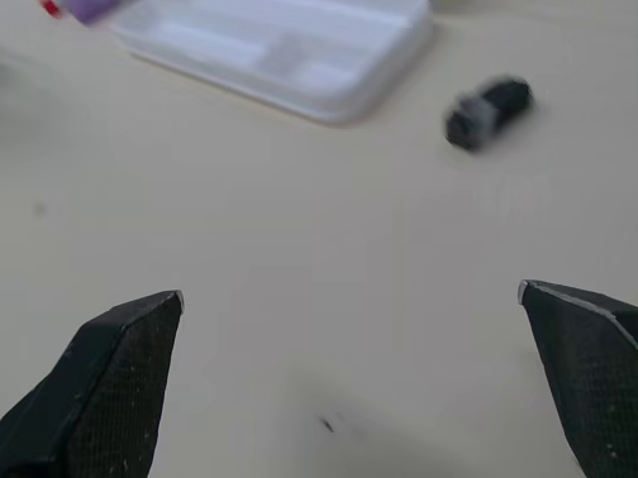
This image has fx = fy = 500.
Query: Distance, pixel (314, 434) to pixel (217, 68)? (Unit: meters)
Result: 0.205 m
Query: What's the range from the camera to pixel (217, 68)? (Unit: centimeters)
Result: 26.9 cm
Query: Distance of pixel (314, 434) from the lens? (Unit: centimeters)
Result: 13.7 cm
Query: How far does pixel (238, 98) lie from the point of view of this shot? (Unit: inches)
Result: 10.8 in
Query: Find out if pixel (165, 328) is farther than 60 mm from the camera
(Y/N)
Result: Y
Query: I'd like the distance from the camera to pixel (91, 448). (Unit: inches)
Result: 2.4 in
